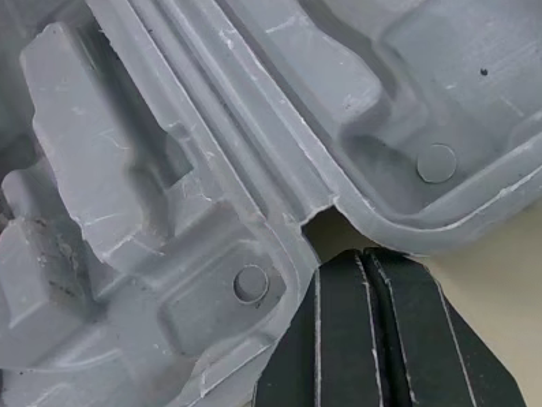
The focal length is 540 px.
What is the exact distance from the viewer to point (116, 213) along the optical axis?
0.121m

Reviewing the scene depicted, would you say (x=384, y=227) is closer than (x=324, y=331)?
No

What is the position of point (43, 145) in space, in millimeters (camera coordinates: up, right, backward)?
(13, -53, -129)

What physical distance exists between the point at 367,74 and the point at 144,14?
57 mm

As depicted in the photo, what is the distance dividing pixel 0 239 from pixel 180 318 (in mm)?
47

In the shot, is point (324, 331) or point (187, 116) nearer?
point (324, 331)

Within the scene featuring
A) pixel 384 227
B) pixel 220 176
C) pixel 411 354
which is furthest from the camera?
pixel 220 176

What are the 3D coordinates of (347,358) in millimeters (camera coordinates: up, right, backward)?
(-19, 9, -63)

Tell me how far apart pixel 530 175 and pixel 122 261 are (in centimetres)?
8.4

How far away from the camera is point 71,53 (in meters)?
0.133

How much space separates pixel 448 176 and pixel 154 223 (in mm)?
63

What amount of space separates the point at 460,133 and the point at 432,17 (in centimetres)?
2.8

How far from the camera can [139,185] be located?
4.74 inches

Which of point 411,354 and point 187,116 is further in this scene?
point 187,116

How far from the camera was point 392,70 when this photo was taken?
111mm

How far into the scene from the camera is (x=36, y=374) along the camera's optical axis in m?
0.127

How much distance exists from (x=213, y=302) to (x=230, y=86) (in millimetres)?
45

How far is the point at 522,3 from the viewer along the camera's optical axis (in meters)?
0.107

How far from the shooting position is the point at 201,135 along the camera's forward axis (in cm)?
11.5

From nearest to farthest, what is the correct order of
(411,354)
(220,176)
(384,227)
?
(411,354), (384,227), (220,176)

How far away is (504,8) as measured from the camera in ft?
0.354

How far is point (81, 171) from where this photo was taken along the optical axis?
0.125 meters

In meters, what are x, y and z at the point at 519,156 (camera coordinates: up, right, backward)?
(0.008, 0.042, -0.088)
